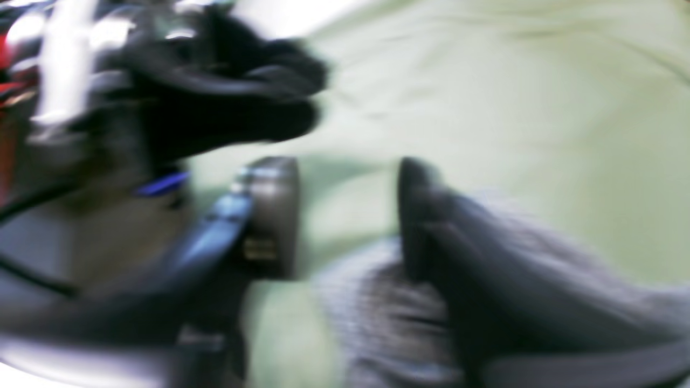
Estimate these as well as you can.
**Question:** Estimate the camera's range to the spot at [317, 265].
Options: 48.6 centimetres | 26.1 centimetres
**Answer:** 26.1 centimetres

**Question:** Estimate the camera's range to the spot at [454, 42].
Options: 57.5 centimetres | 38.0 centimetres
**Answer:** 38.0 centimetres

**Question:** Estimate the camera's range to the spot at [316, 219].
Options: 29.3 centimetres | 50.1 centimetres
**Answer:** 29.3 centimetres

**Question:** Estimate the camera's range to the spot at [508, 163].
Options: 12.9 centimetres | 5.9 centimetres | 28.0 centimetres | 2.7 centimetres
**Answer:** 28.0 centimetres

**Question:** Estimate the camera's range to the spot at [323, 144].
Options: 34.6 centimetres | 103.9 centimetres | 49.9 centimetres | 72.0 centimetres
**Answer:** 34.6 centimetres

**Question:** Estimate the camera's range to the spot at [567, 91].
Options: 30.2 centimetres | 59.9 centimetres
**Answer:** 30.2 centimetres

